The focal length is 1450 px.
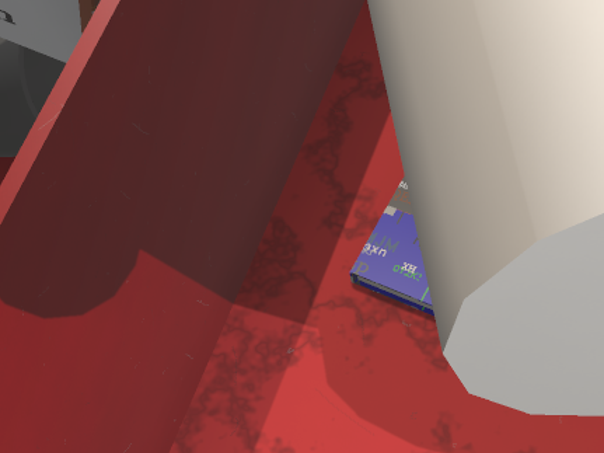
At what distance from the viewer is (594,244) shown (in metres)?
0.23

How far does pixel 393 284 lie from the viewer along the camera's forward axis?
632 millimetres

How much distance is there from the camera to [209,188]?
0.58 metres

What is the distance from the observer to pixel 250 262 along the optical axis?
655mm

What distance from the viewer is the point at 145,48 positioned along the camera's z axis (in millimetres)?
484
